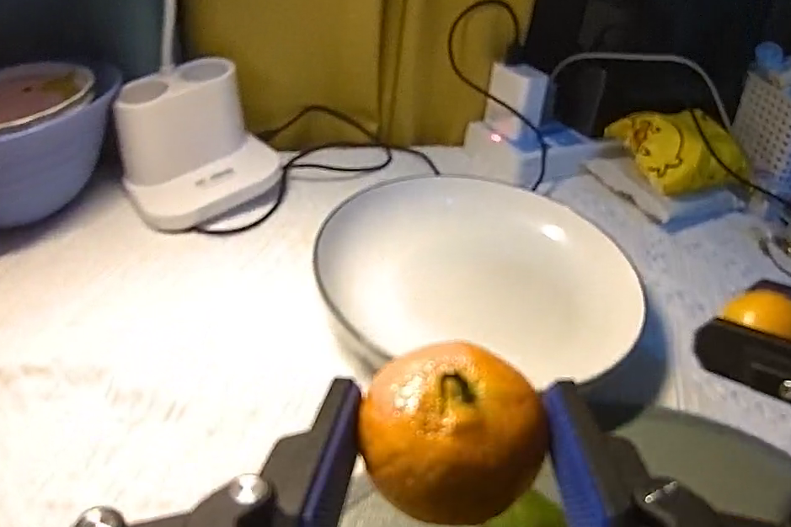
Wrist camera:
[request] If the desk lamp were stacked directly on top of the smooth round orange at x=451, y=434, which way would the desk lamp have to shift sideways in the image: right or left?
[reply] right
[request] After rotating this photo by 360 degrees, is the desk lamp to the left or right of the smooth round orange at x=451, y=434?
[reply] left
[request] Starting a slow upward pan at the bottom of the picture, which would a viewer see before the other: the desk lamp or the green leaf?
[reply] the green leaf
[request] If the image were rotated by two quarter turns, would the green leaf sit on the left or right?
[reply] left
